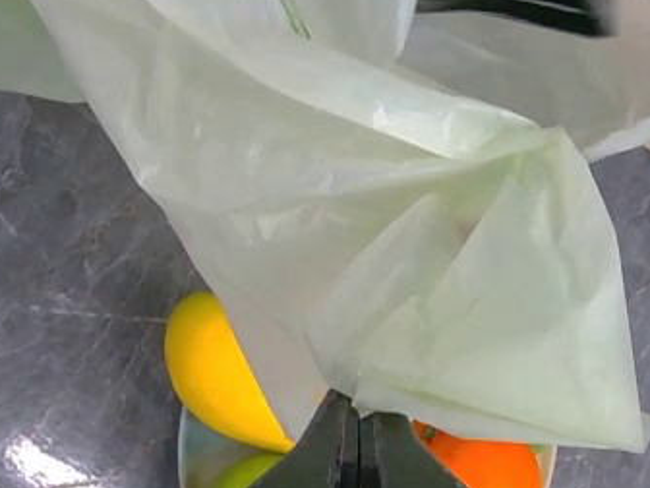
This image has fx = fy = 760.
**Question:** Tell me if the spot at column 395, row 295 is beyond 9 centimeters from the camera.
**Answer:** yes

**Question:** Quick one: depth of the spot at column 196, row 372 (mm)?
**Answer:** 321 millimeters

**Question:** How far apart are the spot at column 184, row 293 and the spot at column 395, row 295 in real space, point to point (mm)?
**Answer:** 256 millimeters

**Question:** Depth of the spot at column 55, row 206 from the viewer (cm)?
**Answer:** 36.2 centimeters

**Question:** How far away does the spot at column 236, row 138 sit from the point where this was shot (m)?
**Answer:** 0.153 meters

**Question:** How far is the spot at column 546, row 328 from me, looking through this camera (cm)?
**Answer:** 12.5 centimeters

